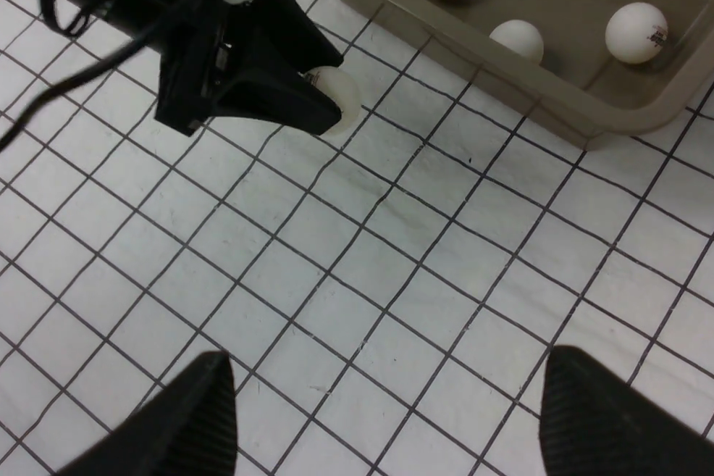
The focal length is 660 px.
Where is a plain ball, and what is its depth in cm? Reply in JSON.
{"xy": [638, 27], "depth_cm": 44.3}
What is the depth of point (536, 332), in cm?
41.1
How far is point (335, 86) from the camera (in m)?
0.350
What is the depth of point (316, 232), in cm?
44.9
